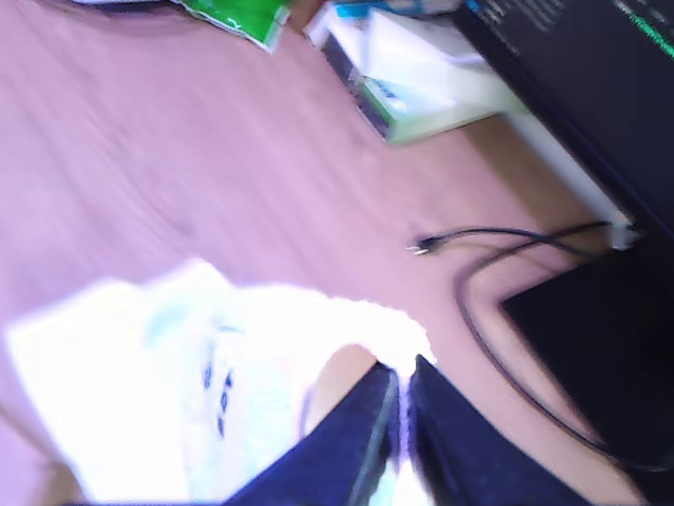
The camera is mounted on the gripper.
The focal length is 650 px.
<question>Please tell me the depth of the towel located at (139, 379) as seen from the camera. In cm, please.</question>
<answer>around 36.8 centimetres</answer>
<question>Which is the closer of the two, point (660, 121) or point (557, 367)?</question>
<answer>point (660, 121)</answer>
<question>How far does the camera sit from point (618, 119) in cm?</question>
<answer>around 38.2 centimetres</answer>
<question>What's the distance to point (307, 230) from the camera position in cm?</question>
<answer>around 46.0 centimetres</answer>
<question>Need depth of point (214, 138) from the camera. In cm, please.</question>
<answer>around 49.0 centimetres</answer>
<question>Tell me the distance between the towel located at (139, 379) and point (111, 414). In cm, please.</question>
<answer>around 2.4 centimetres</answer>
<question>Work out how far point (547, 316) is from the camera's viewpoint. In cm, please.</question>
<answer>around 46.0 centimetres</answer>
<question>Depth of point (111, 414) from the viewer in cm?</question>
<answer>around 35.3 centimetres</answer>
